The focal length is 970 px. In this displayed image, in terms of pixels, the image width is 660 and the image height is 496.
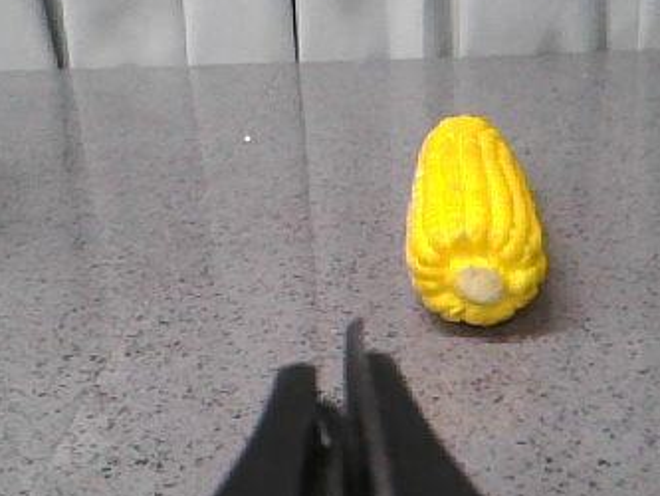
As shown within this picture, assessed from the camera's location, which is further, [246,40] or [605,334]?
[246,40]

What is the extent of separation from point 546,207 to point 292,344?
0.558 ft

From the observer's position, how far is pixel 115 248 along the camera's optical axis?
0.45m

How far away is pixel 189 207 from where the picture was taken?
497 millimetres

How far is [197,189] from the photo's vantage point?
20.53 inches

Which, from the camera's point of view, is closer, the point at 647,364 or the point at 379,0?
the point at 647,364

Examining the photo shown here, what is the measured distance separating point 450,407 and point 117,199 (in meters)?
0.25

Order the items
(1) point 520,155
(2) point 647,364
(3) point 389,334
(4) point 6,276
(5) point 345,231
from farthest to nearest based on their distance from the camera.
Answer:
(1) point 520,155 > (5) point 345,231 > (4) point 6,276 > (3) point 389,334 > (2) point 647,364

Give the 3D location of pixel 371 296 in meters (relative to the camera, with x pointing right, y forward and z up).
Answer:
(0.017, 0.395, -0.019)

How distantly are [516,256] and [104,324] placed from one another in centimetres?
16.1

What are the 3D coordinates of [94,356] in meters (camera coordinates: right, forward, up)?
(-0.087, 0.363, -0.039)

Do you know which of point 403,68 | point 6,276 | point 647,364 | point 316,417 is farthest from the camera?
point 403,68

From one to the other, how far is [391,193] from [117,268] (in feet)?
0.48

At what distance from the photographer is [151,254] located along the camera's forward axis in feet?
1.46

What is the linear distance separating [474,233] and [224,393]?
103mm

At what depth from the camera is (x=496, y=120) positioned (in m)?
0.61

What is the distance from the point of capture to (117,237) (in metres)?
0.47

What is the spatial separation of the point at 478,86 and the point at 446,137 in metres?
0.25

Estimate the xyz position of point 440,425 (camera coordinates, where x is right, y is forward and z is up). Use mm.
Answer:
(35, 313, -55)

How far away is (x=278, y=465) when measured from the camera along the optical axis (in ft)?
0.29

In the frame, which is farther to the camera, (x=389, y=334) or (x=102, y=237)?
(x=102, y=237)

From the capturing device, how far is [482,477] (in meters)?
0.29

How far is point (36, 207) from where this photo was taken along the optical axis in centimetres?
50.8
